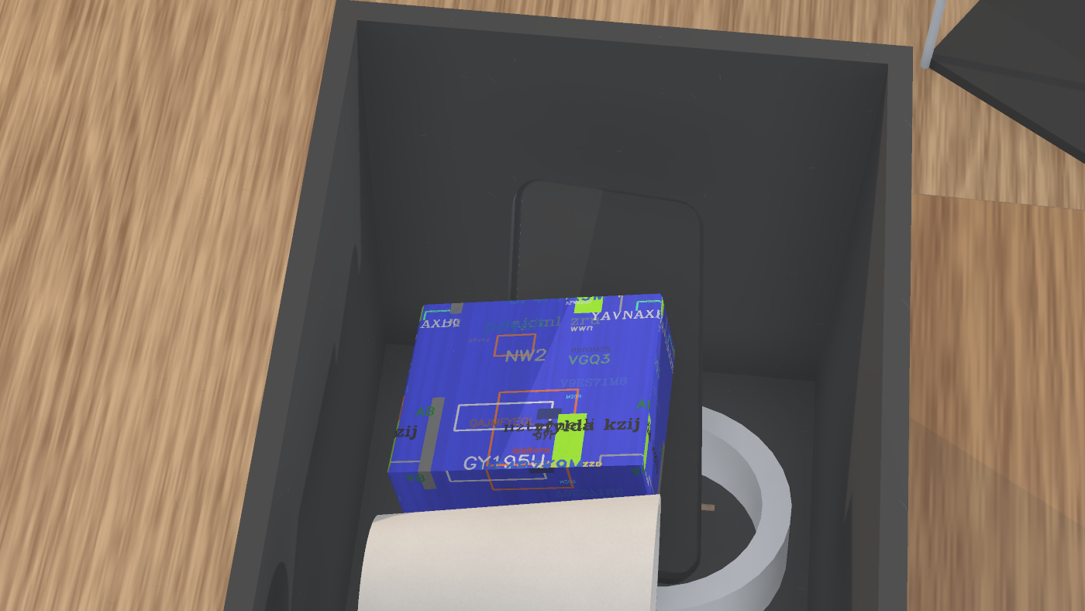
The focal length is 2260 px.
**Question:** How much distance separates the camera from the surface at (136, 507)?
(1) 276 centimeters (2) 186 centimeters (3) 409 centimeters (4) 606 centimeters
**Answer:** (2)

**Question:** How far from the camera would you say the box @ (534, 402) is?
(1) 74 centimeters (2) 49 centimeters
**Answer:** (1)

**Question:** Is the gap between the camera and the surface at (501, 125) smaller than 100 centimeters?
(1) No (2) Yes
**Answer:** (2)

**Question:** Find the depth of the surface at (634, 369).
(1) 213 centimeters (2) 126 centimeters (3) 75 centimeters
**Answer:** (3)

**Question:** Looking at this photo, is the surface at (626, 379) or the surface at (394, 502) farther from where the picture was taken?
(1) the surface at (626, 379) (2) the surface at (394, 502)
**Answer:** (2)

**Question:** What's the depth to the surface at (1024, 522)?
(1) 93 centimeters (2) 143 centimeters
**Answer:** (1)

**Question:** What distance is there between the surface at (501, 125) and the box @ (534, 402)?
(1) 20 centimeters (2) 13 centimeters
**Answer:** (2)

